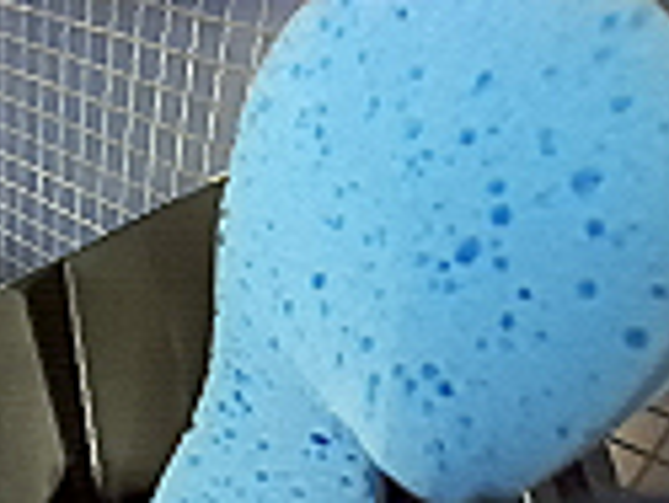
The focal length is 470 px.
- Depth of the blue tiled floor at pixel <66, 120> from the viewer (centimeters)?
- 76.7 centimeters
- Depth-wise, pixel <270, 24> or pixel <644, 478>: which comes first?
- pixel <644, 478>
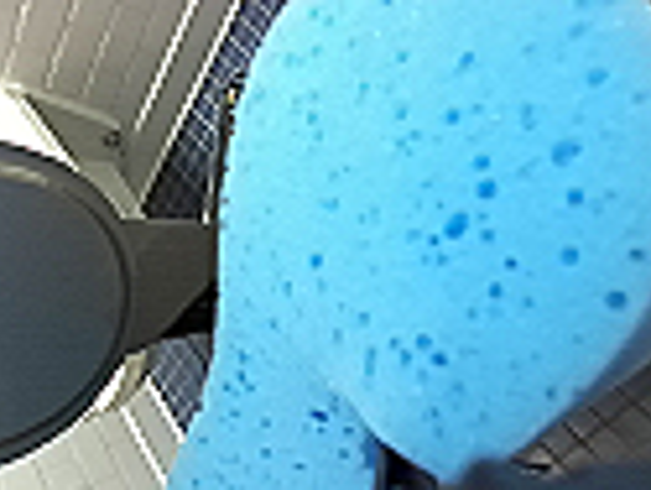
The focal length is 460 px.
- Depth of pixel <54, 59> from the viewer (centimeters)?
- 106.8 centimeters
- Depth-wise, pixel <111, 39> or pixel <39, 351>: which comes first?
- pixel <39, 351>
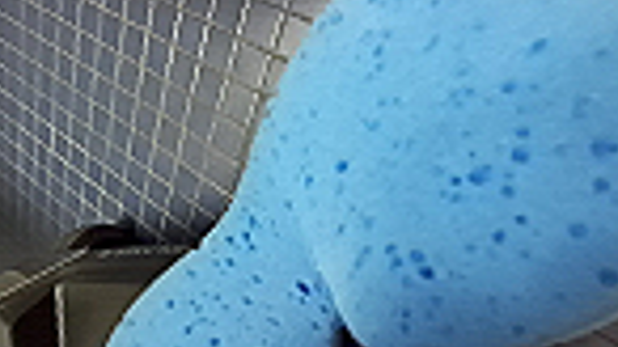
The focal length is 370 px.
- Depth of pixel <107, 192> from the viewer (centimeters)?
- 67.5 centimeters
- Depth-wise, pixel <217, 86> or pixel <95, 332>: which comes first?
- pixel <95, 332>
